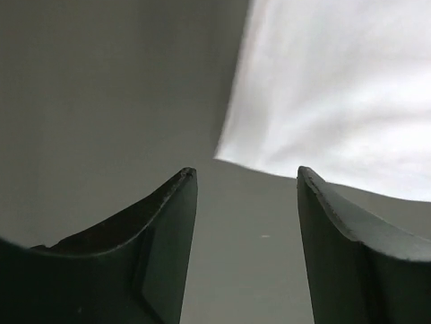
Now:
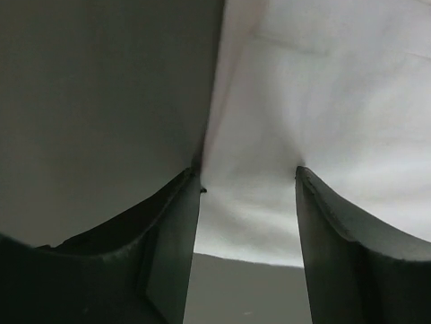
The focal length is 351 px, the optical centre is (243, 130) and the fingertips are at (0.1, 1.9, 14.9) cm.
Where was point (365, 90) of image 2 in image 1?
[371, 11]
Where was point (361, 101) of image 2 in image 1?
[368, 22]
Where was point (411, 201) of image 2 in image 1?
[415, 122]
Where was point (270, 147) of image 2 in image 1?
[296, 61]
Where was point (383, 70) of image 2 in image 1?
out of view
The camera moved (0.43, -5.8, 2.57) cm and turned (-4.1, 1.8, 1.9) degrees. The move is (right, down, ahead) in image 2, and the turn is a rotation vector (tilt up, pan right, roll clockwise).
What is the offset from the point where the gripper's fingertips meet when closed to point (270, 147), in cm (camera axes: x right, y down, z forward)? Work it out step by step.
In image 1: (296, 61)
Lens distortion: small
Corrected for the turn = (296, 61) rotated by (4.1, -1.8, -1.9) degrees = (283, 33)
Disparity in y = 33 - 147 = -114 px
Pixels from centre = 33 - 130 = -97 px
Depth = (focal length × move down - pixels from centre × move ahead) / disparity = (351 × (-5.8) - (-97) × 2.57) / (-114) = (-2035.8 - (-249.29)) / (-114) = -1786.51 / (-114) = 15.7 cm
Right of the camera = (x - centre x) × depth / focal length = (270 - 243) × 15.7 / 351 = 1.2 cm
Down from the camera = (y - centre y) × depth / focal length = (147 - 130) × 15.7 / 351 = 0.8 cm
Offset = (right, down, depth) - fingertips = (1.2, 0.8, 15.7) - (0.1, 1.9, 14.9) = (1.1, -1.1, 0.8) cm
Between the fingers? maybe
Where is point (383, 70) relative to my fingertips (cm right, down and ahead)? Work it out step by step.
In image 1: out of view, so can't triangulate
Depth by eye ≈ 13.4 cm
Right of the camera = (x - centre x) × depth / focal length = (383 - 243) × 13.4 / 351 = 5.3 cm
Down from the camera = (y - centre y) × depth / focal length = (70 - 130) × 13.4 / 351 = -2.3 cm
Offset = (right, down, depth) - fingertips = (5.3, -2.3, 13.4) - (0.1, 1.9, 14.9) = (5.2, -4.2, -1.5) cm
Between the fingers? no
